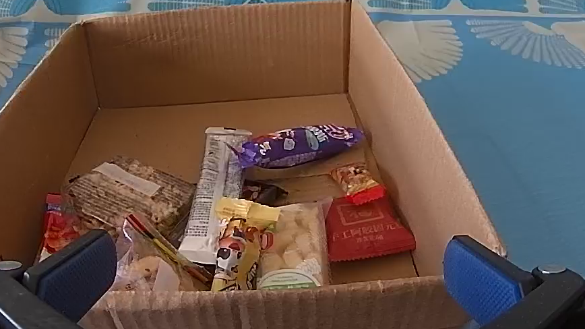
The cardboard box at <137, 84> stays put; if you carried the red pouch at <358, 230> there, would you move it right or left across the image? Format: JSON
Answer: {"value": "left"}
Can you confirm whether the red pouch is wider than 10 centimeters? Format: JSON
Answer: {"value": false}
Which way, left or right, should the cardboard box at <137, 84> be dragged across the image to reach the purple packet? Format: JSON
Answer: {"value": "right"}
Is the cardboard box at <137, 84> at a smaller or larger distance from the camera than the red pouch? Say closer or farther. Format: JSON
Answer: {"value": "farther"}
